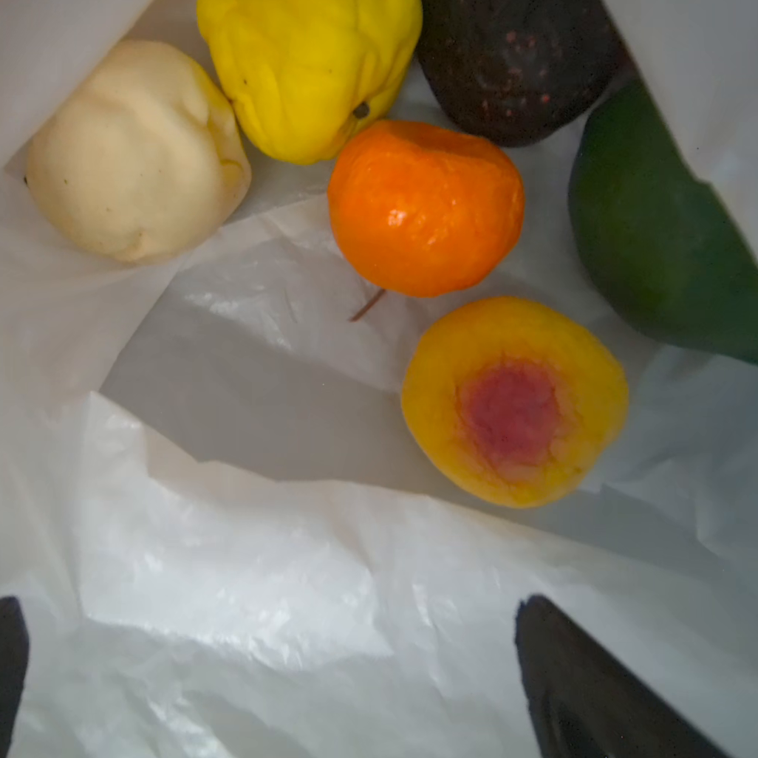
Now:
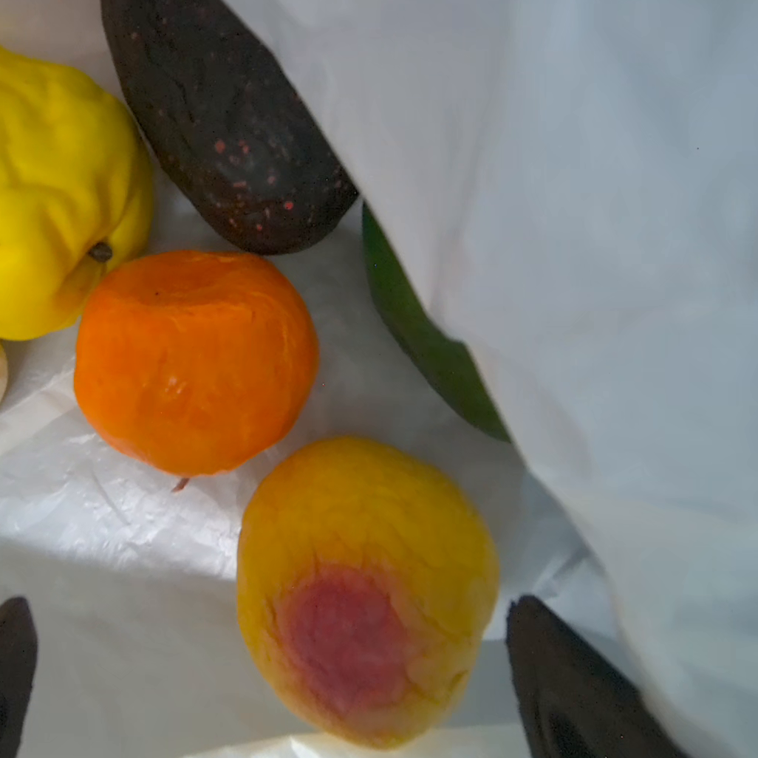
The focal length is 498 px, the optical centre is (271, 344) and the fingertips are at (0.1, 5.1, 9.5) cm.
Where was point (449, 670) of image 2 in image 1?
[576, 461]
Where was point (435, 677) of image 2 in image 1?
[567, 459]
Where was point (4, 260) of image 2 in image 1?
[327, 86]
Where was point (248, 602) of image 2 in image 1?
[431, 381]
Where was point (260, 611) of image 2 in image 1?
[444, 385]
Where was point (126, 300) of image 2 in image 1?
[404, 140]
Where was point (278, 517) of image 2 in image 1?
[472, 326]
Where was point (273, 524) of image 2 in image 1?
[467, 331]
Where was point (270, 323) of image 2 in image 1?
[508, 185]
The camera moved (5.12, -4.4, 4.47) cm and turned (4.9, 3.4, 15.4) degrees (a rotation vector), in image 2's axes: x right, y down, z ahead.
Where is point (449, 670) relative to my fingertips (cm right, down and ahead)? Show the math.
Match in image 1: (576, 461)
Lens distortion: small
Corrected for the turn = (576, 461) rotated by (-4.9, -3.4, -15.4) degrees = (567, 421)
Parallax in y = 421 − 670 = -249 px
Pixels from centre = 421 − 344 = 77 px
Depth = (focal length × move down − pixels from centre × move ahead) ÷ parallax = (498 × (-4.4) − 77 × 4.47) ÷ (-249) = (-2191.2 − 344.19) ÷ (-249) = -2535.39 ÷ (-249) = 10.2 cm
Right of the camera ≈ 3.7 cm
Down from the camera ≈ 6.3 cm
From the fingertips = (right, down, depth) − fingertips = (3.7, 6.3, 10.2) − (0.1, 5.1, 9.5) = (3.6, 1.2, 0.7) cm
Would closing now pinch that exact spot? maybe
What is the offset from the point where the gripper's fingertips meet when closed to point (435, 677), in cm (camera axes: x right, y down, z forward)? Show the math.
Match in image 1: (567, 459)
Lens distortion: small
Corrected for the turn = (567, 459) rotated by (-4.9, -3.4, -15.4) degrees = (558, 421)
Parallax in y = 421 − 677 = -256 px
Pixels from centre = 421 − 344 = 77 px
Depth = (focal length × move down − pixels from centre × move ahead) ÷ parallax = (498 × (-4.4) − 77 × 4.47) ÷ (-256) = (-2191.2 − 344.19) ÷ (-256) = -2535.39 ÷ (-256) = 9.9 cm
Right of the camera ≈ 3.3 cm
Down from the camera ≈ 6.2 cm
From the fingertips = (right, down, depth) − fingertips = (3.3, 6.2, 9.9) − (0.1, 5.1, 9.5) = (3.2, 1.1, 0.4) cm
Would closing now pinch that exact spot? maybe
